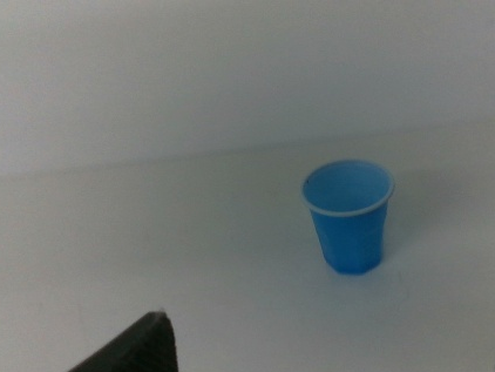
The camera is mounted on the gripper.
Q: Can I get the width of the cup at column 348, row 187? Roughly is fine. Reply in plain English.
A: Measured across, the cup at column 348, row 187 comes to 55 millimeters.
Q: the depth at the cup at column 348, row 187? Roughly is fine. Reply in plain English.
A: The z-distance from the camera to the cup at column 348, row 187 is 432 millimeters.
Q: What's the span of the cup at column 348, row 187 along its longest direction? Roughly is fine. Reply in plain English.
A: In real life, the cup at column 348, row 187 is about 89 millimeters long.
